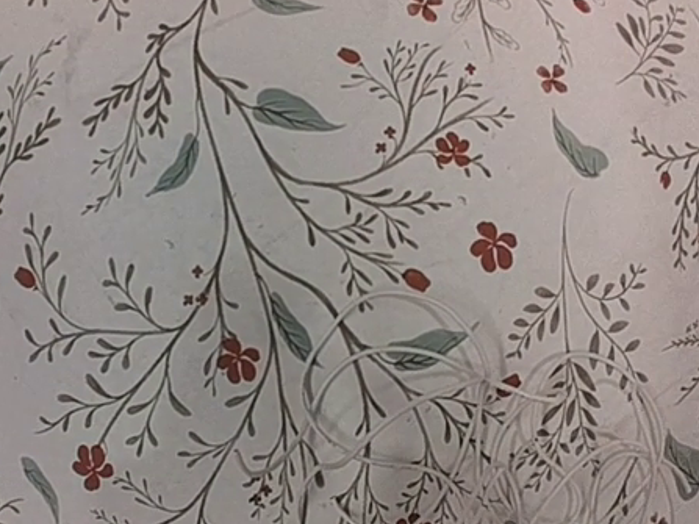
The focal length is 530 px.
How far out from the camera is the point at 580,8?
0.603 ft

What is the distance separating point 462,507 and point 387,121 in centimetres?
13.9

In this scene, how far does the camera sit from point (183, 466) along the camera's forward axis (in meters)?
0.176

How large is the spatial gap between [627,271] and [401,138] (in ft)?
0.313

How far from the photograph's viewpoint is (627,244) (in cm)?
17.9

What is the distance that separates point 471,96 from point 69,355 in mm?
176

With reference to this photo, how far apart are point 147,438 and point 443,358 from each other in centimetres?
10.9

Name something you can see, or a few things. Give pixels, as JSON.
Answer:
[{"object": "pale cable", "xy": [487, 441]}]

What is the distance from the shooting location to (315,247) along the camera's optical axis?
0.179 m

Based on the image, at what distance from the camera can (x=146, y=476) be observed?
176 mm

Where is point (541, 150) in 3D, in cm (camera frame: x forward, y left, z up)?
(18.1, -6.9, 4.0)

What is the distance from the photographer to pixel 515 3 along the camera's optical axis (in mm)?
184

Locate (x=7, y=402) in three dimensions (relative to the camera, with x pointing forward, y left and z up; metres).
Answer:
(0.177, 0.137, -0.055)

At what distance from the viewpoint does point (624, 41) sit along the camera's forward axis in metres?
0.183

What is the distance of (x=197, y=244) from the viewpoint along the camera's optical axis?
0.590 ft
